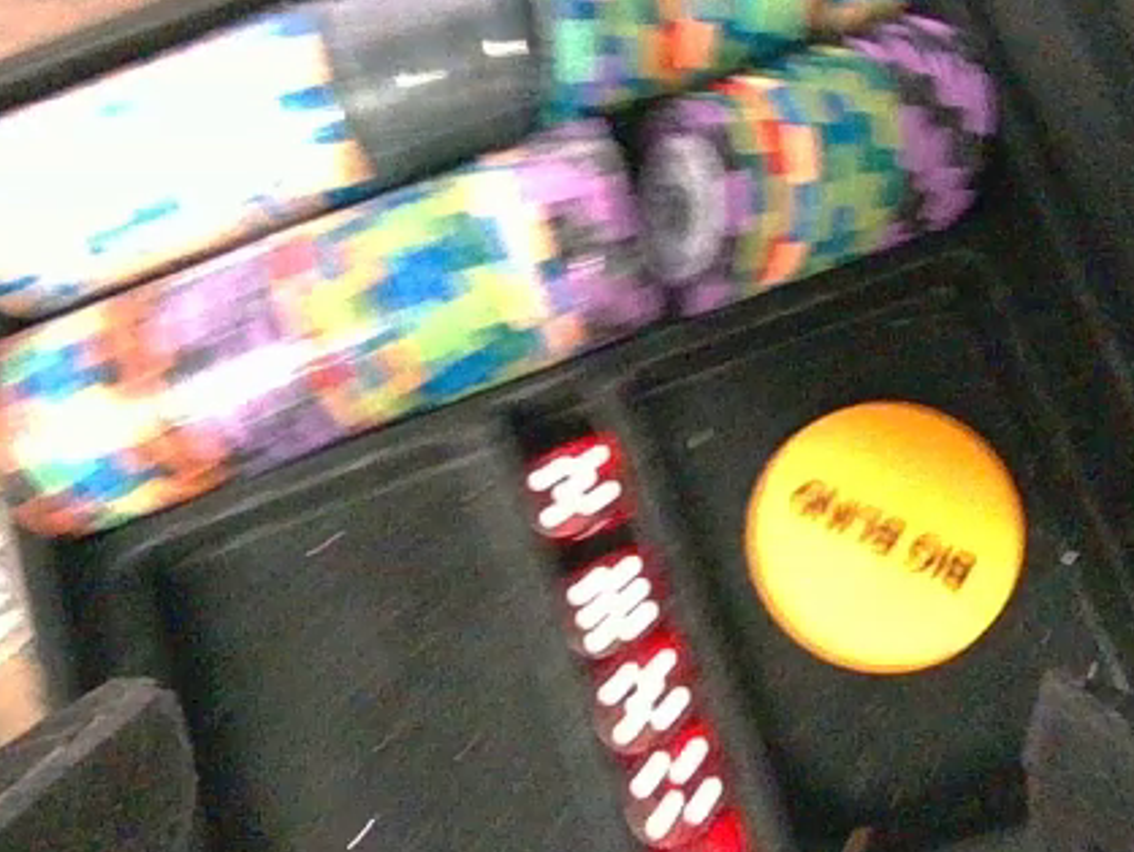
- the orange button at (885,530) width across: 50 millimeters
